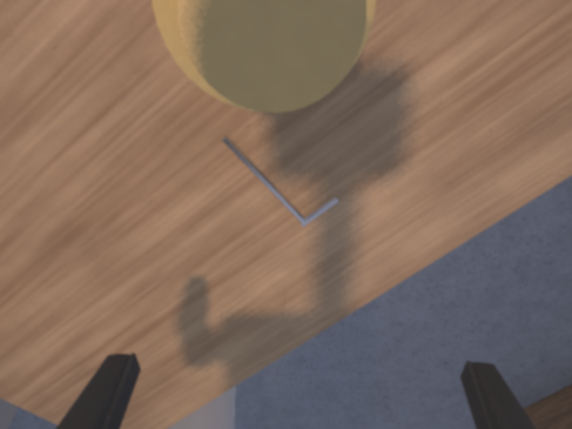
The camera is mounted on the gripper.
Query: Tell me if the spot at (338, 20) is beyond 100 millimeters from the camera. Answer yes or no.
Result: no
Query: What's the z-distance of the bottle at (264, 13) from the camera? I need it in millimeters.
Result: Approximately 68 millimeters.
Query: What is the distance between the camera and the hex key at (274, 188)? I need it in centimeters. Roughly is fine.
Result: 19 centimeters from the camera.
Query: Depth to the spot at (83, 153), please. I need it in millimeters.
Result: 181 millimeters.
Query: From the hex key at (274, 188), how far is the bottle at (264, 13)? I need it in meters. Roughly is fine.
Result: That's roughly 0.13 meters.
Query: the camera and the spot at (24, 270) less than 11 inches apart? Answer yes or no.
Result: yes
